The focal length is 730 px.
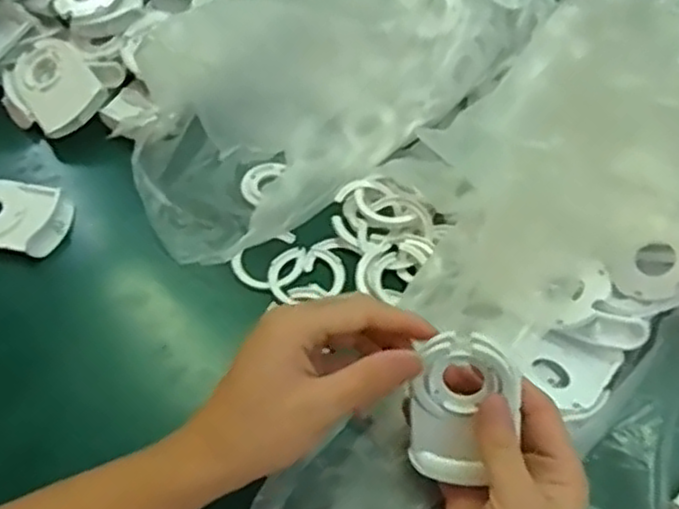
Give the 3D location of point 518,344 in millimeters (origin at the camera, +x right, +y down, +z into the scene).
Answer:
(104, 53, 429)

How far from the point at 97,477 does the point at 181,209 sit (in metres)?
0.228

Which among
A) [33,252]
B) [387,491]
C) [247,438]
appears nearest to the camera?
[247,438]

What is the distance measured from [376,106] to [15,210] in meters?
0.279

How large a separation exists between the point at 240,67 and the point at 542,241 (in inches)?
10.26

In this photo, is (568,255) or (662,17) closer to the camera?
(568,255)

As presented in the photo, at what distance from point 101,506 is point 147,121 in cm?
29.4

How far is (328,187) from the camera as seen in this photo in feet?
1.704

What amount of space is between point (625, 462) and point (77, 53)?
49.4 cm

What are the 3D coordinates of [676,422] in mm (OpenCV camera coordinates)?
(200, 100, 438)

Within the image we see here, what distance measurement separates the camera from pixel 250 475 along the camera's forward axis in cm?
35.4

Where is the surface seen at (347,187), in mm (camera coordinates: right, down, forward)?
(6, -48, 524)

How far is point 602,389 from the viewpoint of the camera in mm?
440

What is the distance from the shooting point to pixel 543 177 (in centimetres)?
47.0

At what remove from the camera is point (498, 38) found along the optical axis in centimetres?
58.9

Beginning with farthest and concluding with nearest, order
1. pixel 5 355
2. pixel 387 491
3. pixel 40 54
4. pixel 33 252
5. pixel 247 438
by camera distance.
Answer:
pixel 40 54 → pixel 33 252 → pixel 5 355 → pixel 387 491 → pixel 247 438

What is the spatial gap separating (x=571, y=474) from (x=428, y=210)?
0.221m

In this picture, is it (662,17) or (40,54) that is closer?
(662,17)

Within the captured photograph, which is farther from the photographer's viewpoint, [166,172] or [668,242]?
[166,172]

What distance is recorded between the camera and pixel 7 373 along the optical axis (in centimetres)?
44.7

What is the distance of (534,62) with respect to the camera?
0.531 metres

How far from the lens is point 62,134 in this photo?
0.573 meters

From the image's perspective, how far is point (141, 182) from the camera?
0.521 metres
